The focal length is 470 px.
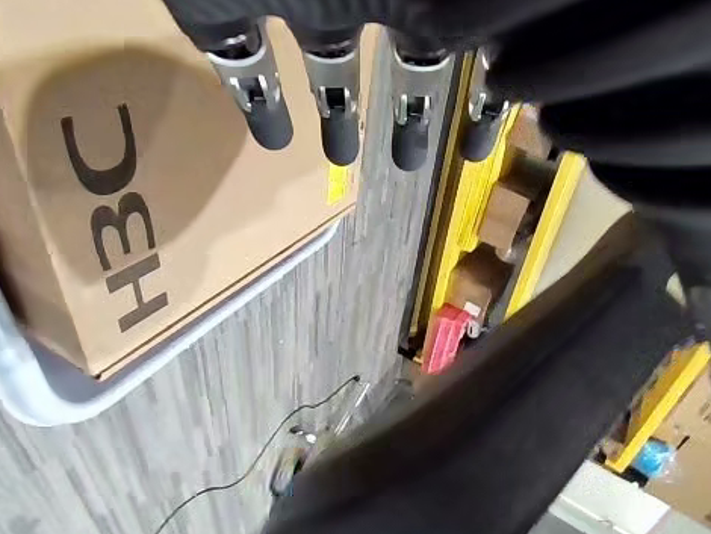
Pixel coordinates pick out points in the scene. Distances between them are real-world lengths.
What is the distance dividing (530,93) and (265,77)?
0.102 m

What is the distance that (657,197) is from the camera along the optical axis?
0.065 meters

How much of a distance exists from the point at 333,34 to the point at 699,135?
0.092 metres

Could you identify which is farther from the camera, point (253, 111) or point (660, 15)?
point (253, 111)

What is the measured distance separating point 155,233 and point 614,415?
10.08 inches

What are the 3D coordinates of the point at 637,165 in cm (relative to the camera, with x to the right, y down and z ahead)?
(4.1, -1.5, 6.5)

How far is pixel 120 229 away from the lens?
10.65 inches

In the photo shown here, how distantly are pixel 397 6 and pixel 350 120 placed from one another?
3.80 inches

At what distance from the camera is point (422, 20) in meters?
0.070

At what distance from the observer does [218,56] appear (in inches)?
5.21

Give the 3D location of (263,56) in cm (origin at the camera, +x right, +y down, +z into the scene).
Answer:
(-2.6, -6.1, 13.9)

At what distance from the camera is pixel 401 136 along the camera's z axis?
6.77 inches

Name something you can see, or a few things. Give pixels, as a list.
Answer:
- cardboard [86, 156]

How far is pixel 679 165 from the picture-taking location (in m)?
0.060

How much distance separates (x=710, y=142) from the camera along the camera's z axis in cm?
5.4

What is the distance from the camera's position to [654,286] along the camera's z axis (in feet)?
0.647
